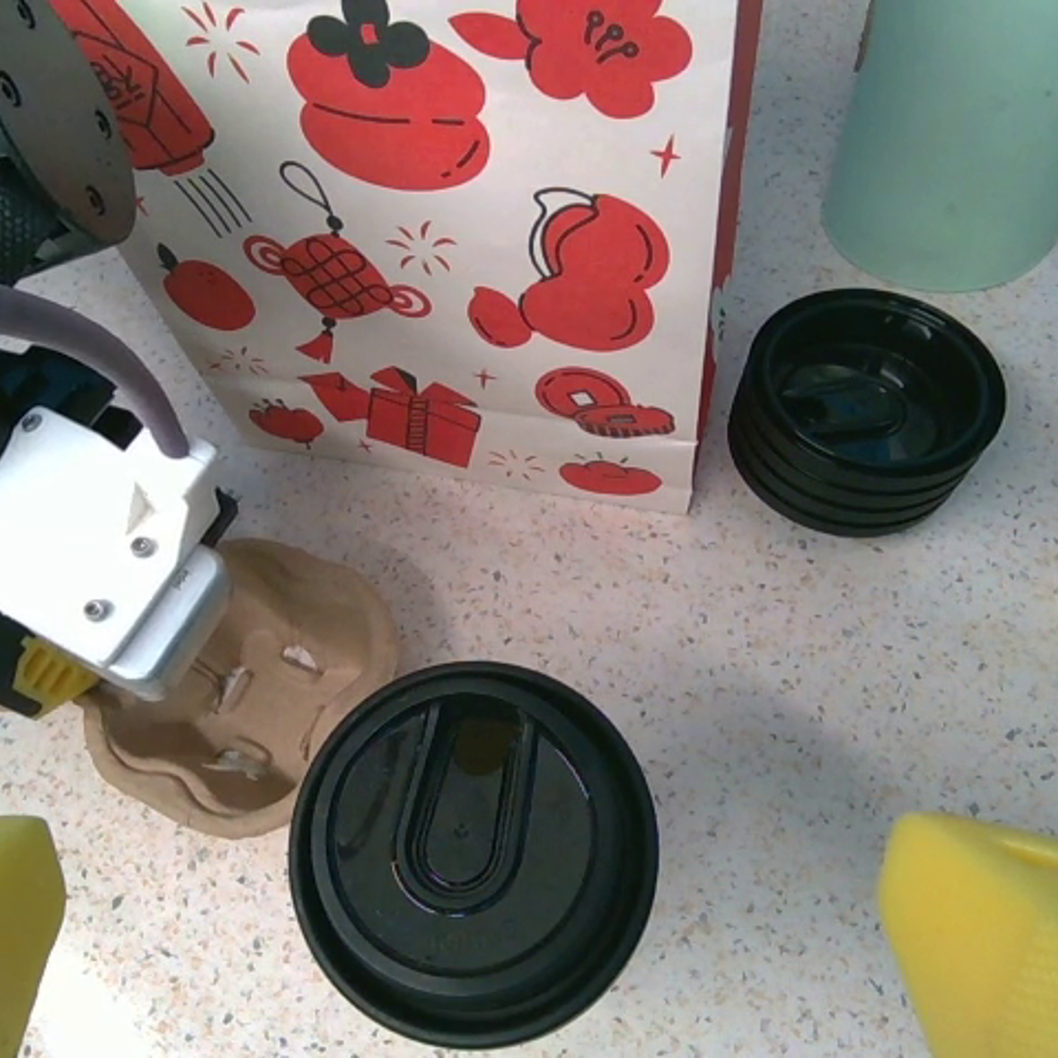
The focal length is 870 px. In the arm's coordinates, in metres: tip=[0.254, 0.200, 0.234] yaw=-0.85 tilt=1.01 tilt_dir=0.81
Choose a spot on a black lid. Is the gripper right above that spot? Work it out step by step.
Black lid: pixel (474, 849)
Going straight down, the gripper lands at: (539, 955)
Error right in the picture ≈ -0.014 m
Error up in the picture ≈ 0.023 m
Picture right, in the arm's axes = (cos(yaw), sin(yaw)) = (cos(-0.85), sin(-0.85)) = (0.660, -0.751)
Picture up, in the arm's axes = (-sin(yaw), cos(yaw)) = (0.751, 0.660)
Move = error right × picture right + error up × picture up = -0.014 × (0.660, -0.751) + 0.023 × (0.751, 0.660) = (0.008, 0.026) m
Goal = tip + move = (0.254, 0.200) + (0.008, 0.026) = (0.262, 0.226) m
Distance to move = √(0.008² + 0.026²) = 0.027 m
Lined up (within 0.02 m)? 0.027 ≥ 0.02, so no
